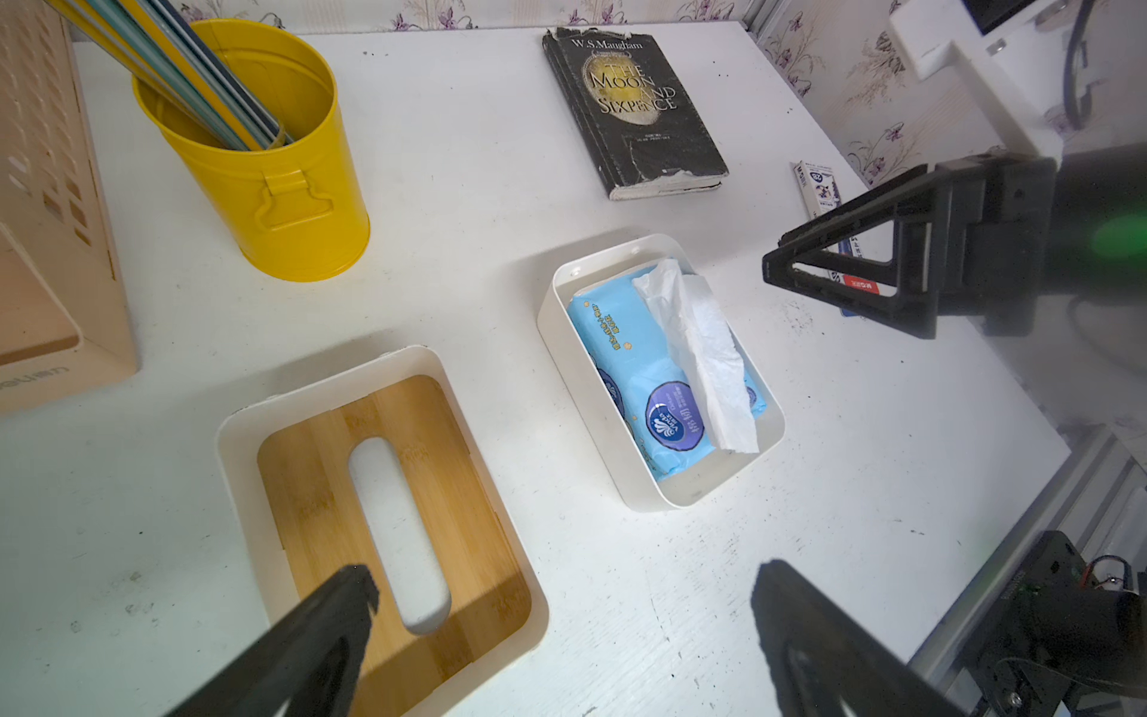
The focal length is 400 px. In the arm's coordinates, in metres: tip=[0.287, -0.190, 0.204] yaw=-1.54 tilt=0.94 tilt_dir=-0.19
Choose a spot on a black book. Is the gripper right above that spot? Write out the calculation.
Black book: at (651, 145)
Spot straight below the gripper: (487, 564)
Gap right in the picture ≈ 0.146 m
Gap up in the picture ≈ 0.381 m
Picture right, in the arm's axes = (cos(yaw), sin(yaw)) = (cos(-1.54), sin(-1.54)) = (0.031, -1.000)
Picture up, in the arm's axes = (-sin(yaw), cos(yaw)) = (1.000, 0.031)
Move = gap right × picture right + gap up × picture up = 0.146 × (0.031, -1.000) + 0.381 × (1.000, 0.031) = (0.386, -0.134) m
Target = tip + move = (0.287, -0.190) + (0.386, -0.134) = (0.673, -0.324) m
Length of the move = √(0.386² + (-0.134)²) = 0.409 m
Lined up (within 0.02 m)? 0.409 ≥ 0.02, so no
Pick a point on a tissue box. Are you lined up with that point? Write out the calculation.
Tissue box: at (683, 489)
Spot straight below the gripper: (487, 564)
Gap right in the picture ≈ 0.124 m
Gap up in the picture ≈ 0.042 m
Picture right, in the arm's axes = (cos(yaw), sin(yaw)) = (cos(-1.54), sin(-1.54)) = (0.031, -1.000)
Picture up, in the arm's axes = (-sin(yaw), cos(yaw)) = (1.000, 0.031)
Move = gap right × picture right + gap up × picture up = 0.124 × (0.031, -1.000) + 0.042 × (1.000, 0.031) = (0.046, -0.123) m
Target = tip + move = (0.287, -0.190) + (0.046, -0.123) = (0.333, -0.313) m
Length of the move = √(0.046² + (-0.123)²) = 0.131 m
Lined up (within 0.02 m)? 0.131 ≥ 0.02, so no
